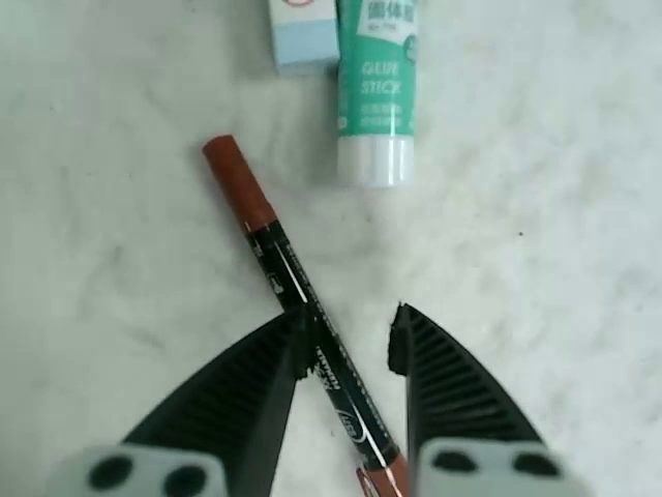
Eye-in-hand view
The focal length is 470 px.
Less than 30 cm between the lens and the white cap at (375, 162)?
yes
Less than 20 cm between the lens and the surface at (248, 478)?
yes
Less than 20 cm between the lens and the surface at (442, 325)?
yes
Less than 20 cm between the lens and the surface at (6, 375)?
yes
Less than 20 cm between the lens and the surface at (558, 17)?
yes
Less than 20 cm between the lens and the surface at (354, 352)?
yes
